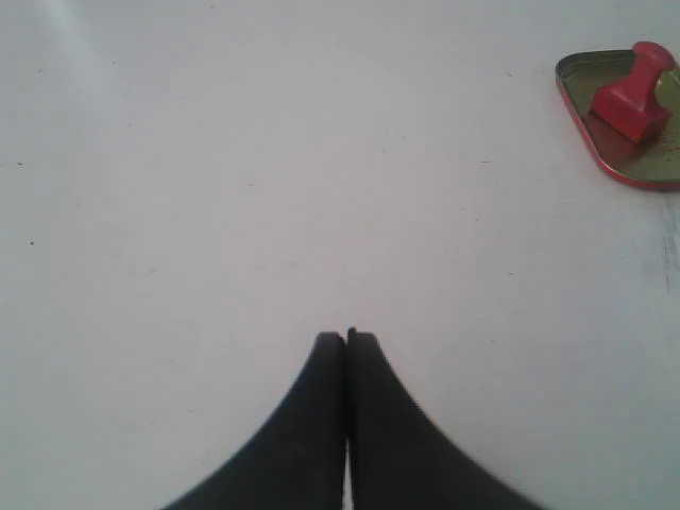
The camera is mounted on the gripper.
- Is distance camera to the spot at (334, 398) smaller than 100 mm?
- yes
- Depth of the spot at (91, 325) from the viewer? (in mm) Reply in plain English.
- 257 mm from the camera.
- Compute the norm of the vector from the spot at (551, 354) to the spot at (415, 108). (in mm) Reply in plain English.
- Approximately 195 mm.
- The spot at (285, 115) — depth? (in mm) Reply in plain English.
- Looks like 367 mm.
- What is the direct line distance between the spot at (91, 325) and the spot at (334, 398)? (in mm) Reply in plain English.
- Just about 209 mm.
